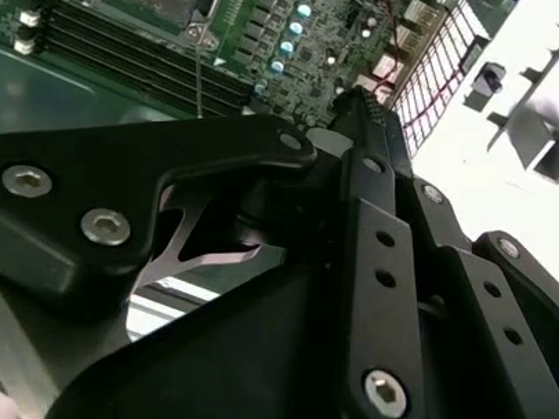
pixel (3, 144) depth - 3.3 in
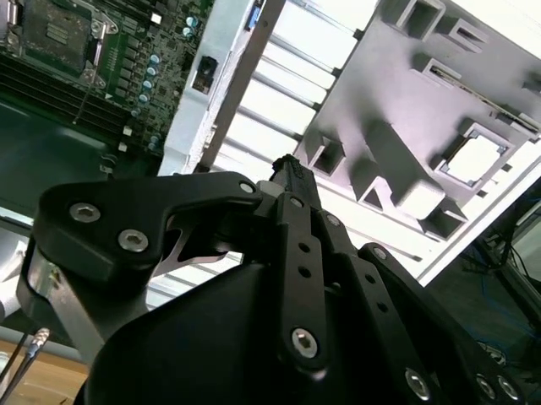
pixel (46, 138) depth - 13.1 in
